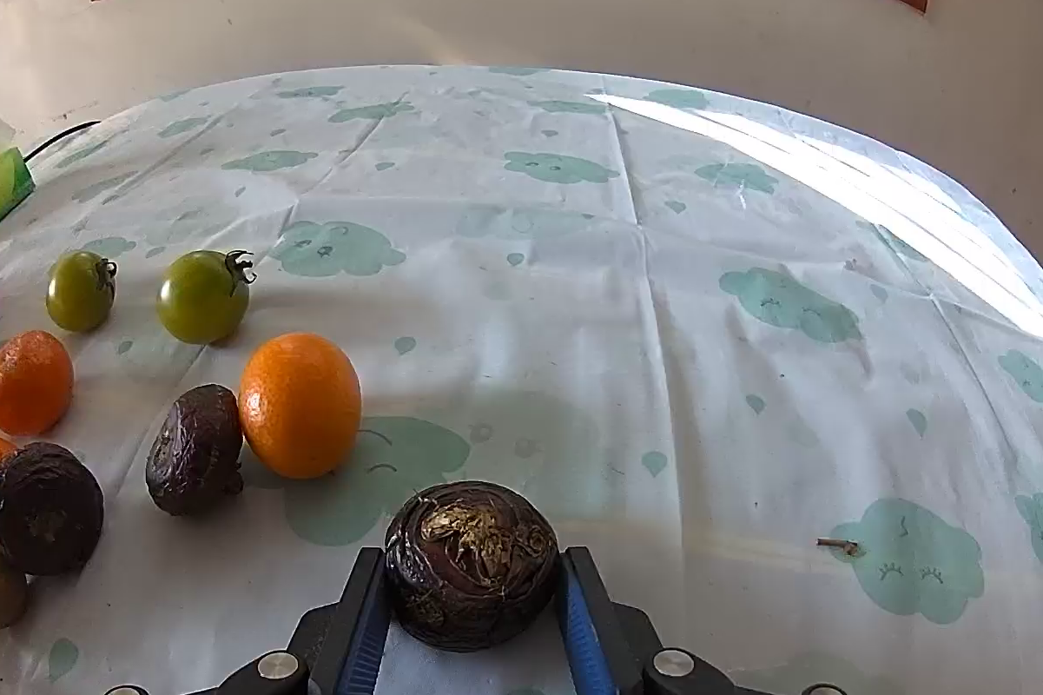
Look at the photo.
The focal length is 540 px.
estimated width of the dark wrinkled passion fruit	0.036 m
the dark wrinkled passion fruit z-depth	0.105 m
